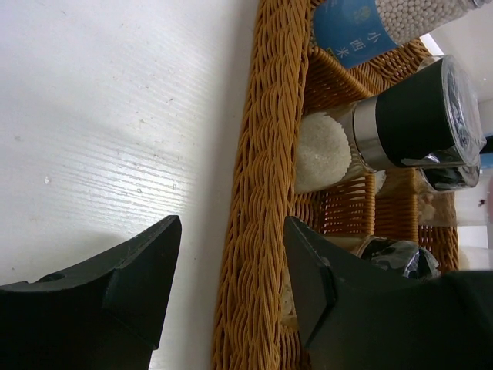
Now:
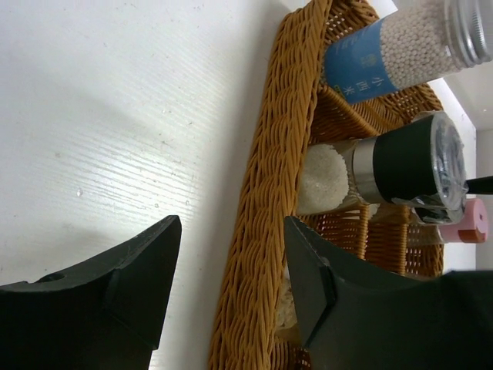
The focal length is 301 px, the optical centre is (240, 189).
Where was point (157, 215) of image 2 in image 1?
[141, 201]
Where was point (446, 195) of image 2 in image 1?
[464, 147]
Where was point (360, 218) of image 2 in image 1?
[365, 191]
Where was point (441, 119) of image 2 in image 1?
[450, 61]
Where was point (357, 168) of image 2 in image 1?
[358, 131]
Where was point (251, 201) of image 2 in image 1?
[245, 180]
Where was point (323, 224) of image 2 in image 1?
[327, 203]
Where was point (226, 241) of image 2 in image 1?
[222, 227]
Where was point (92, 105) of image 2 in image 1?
[55, 81]
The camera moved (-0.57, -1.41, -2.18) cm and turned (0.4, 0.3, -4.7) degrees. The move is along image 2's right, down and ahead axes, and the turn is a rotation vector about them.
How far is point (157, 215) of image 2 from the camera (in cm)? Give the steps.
Same point in image 1: (141, 201)
Lens distortion: small
Corrected for the turn = (141, 201) rotated by (-0.4, -0.3, 4.7) degrees = (138, 195)
Parallax in y = 195 - 215 = -20 px
Pixels from centre = 195 - 189 = 6 px
Depth = (focal length * move down - pixels from centre * move ahead) / parallax = (301 * (-1.41) - 6 * (-2.18)) / (-20) = (-424.41 - (-13.08)) / (-20) = -411.33 / (-20) = 20.6 cm
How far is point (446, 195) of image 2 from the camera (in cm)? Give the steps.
Same point in image 1: (464, 147)
Lens distortion: small
Corrected for the turn = (464, 147) rotated by (-0.4, -0.3, 4.7) degrees = (464, 168)
Parallax in y = 168 - 195 = -27 px
Pixels from centre = 168 - 189 = -21 px
Depth = (focal length * move down - pixels from centre * move ahead) / parallax = (301 * (-1.41) - (-21) * (-2.18)) / (-27) = (-424.41 - 45.78) / (-27) = -470.19 / (-27) = 17.4 cm
